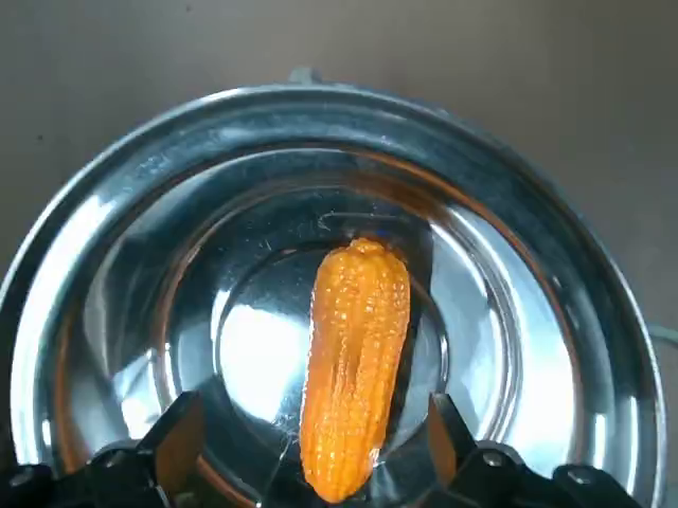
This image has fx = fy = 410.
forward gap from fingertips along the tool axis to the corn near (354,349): 1.2 inches
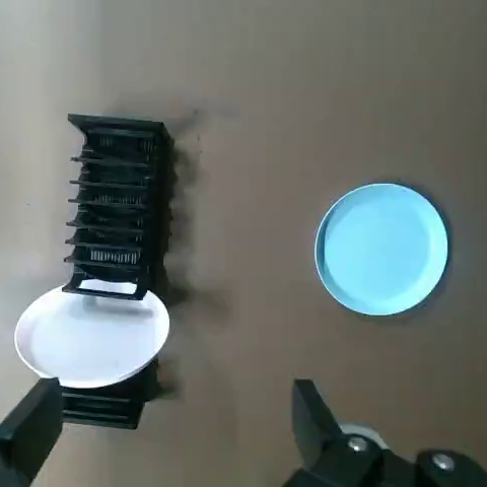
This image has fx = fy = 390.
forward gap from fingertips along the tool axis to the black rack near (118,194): 15.2 inches
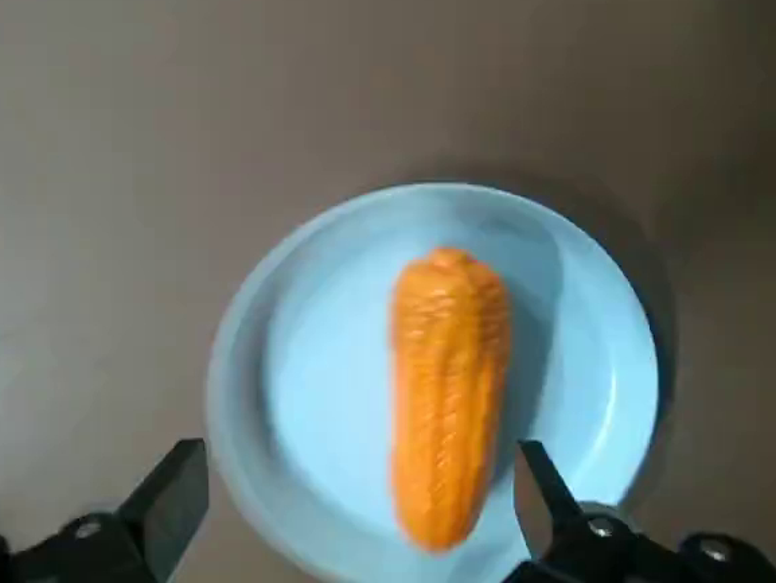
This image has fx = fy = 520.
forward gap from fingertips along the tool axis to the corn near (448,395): 0.9 inches
